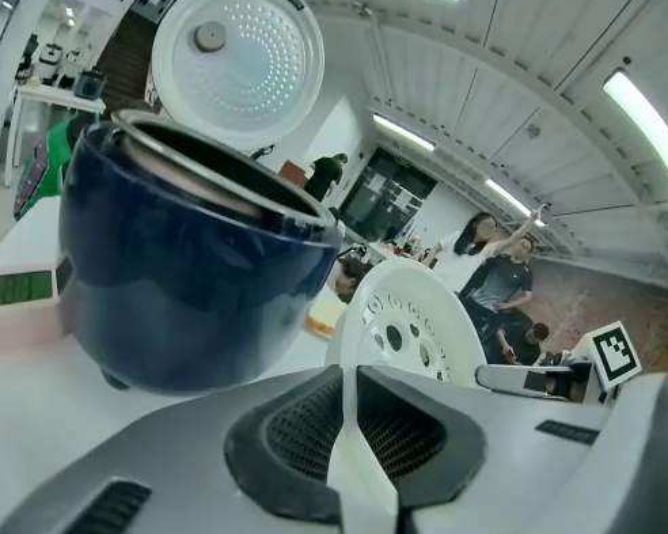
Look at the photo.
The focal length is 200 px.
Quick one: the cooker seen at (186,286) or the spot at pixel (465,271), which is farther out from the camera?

Between the cooker seen at (186,286) and the spot at pixel (465,271), the one that lies farther from the camera is the spot at pixel (465,271).

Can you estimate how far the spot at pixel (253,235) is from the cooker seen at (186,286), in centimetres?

The Euclidean distance from the cooker seen at (186,286) to the spot at pixel (253,235) measures 4.7 cm.

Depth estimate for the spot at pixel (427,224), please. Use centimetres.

Measured from the camera, the spot at pixel (427,224) is 447.6 cm away.

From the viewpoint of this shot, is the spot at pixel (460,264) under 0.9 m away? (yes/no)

no

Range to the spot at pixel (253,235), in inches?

In this image, the depth of the spot at pixel (253,235) is roughly 4.3 in.

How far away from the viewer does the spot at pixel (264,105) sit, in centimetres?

The spot at pixel (264,105) appears at a camera distance of 27.7 cm.

